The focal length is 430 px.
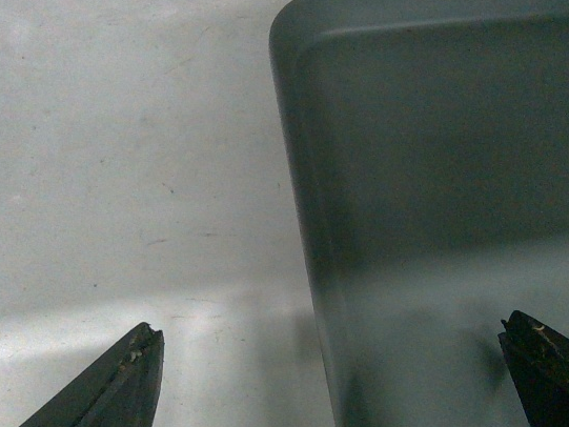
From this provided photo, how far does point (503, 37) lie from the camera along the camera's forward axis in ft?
0.615

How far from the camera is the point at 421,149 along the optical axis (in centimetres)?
15.2

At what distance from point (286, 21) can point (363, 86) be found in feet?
0.135

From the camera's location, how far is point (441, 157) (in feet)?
0.493

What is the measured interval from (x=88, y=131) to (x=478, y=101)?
153 millimetres

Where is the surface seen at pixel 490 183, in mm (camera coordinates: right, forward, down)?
(70, 143, -10)

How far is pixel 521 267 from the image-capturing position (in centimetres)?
12.4

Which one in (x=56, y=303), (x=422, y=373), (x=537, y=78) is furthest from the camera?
(x=537, y=78)

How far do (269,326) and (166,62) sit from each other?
0.431 feet

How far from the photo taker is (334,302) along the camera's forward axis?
120mm

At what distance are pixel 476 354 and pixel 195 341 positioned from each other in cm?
7.8

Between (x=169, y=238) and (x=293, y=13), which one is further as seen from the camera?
(x=293, y=13)

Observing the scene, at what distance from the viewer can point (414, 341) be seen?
0.112 meters

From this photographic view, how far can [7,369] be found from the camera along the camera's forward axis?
11.8 centimetres

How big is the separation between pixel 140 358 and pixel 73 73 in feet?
0.499

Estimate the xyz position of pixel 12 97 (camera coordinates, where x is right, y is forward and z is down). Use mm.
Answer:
(-115, 183, -49)

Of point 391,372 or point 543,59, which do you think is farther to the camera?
point 543,59

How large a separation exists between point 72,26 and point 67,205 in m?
0.109

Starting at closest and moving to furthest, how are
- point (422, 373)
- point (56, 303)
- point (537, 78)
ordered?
point (422, 373)
point (56, 303)
point (537, 78)

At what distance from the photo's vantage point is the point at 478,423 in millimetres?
101

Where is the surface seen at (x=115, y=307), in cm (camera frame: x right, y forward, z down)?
(-5.1, 12.7, 2.8)

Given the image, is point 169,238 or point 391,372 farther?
point 169,238

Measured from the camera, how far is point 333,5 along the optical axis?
0.183 metres
